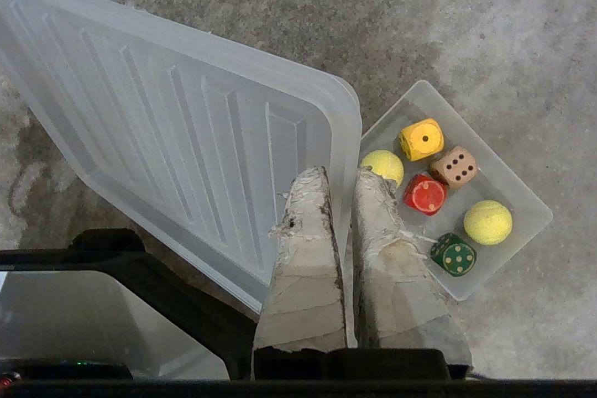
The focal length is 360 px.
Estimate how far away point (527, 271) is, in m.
0.577
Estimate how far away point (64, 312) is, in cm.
35.5
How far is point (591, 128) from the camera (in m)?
0.555
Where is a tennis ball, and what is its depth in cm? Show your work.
Pixel: (487, 216)
Edge pixels: (472, 206), (505, 239)
Size in pixels = √((505 - 472)² + (239 - 206)²) = 47 px
Physical size ≈ 6.5 cm
Depth = focal length × physical size / size in pixels = 360 × 6.5 / 47 = 49.8 cm
